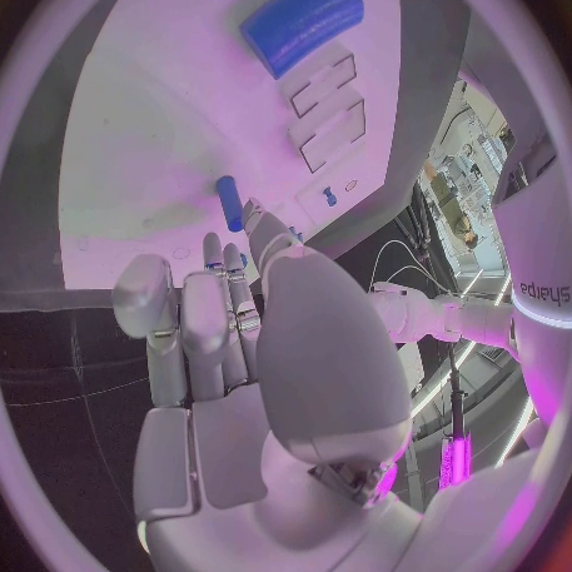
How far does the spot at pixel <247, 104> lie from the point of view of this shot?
0.090 meters

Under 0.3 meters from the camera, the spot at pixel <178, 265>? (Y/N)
Y

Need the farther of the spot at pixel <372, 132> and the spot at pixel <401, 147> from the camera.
the spot at pixel <401, 147>

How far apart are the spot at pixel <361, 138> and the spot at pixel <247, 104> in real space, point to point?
0.145 meters

